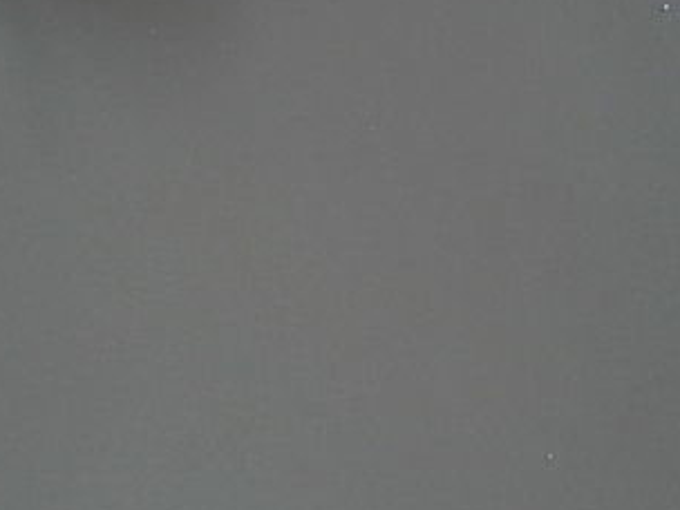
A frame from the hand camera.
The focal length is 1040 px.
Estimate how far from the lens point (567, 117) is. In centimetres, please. ~42.6 cm
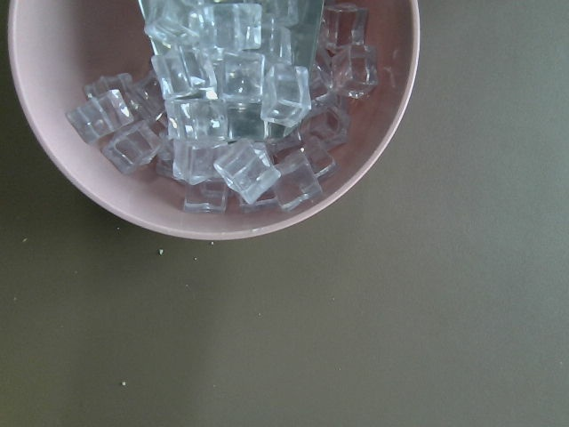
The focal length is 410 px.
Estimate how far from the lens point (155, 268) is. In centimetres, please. ~28.7 cm
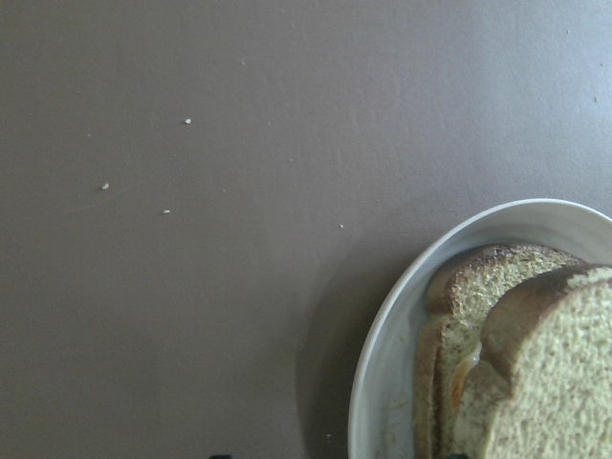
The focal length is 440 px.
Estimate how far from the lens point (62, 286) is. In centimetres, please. ~16.6 cm
